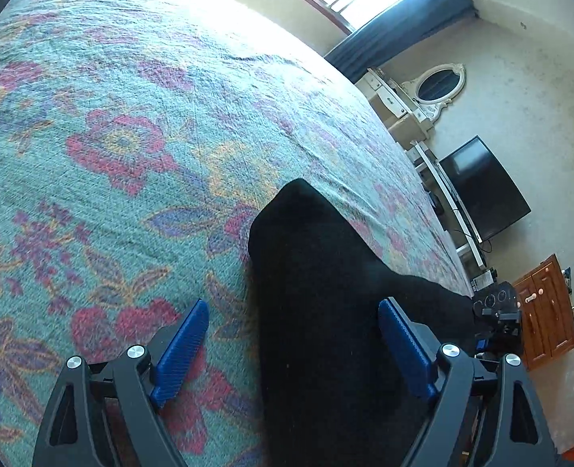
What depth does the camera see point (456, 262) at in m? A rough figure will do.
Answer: 0.7m
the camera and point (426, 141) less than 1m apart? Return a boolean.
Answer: false
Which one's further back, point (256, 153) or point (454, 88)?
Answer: point (454, 88)
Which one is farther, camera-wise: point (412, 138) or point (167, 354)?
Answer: point (412, 138)
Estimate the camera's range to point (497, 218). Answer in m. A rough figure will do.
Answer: 1.3m
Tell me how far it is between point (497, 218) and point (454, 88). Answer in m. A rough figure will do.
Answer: 1.6m
